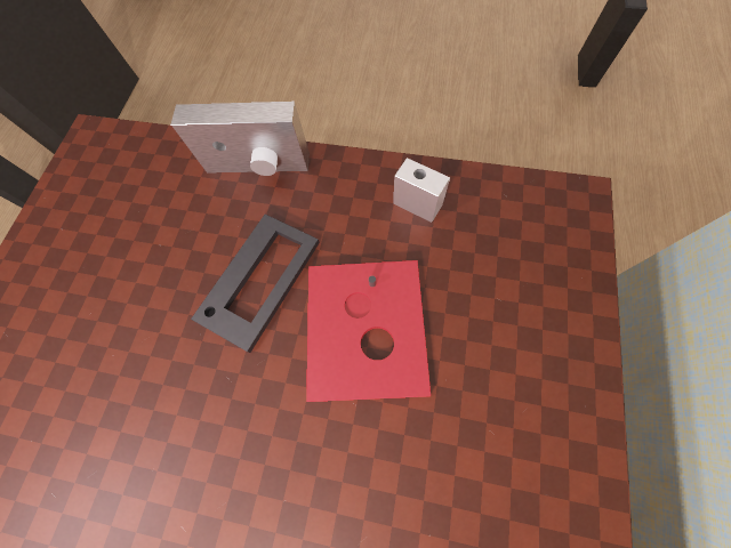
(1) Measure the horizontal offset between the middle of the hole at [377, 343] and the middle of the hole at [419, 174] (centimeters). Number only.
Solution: 21.0
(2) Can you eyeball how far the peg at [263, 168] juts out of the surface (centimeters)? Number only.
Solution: 2.2
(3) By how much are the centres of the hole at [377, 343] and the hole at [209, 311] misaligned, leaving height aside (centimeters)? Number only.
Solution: 21.7
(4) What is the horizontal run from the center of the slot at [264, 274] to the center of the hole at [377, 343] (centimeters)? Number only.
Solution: 17.3
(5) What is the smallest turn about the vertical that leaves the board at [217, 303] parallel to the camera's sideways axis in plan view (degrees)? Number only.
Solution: 62
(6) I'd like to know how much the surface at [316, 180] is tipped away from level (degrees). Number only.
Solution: 0
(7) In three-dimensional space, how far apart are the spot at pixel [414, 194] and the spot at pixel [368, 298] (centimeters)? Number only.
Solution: 14.7
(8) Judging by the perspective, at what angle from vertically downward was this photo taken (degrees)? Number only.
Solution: 21
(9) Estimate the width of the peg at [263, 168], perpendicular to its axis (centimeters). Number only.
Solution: 3.5
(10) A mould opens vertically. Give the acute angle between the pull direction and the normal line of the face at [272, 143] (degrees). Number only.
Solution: 89
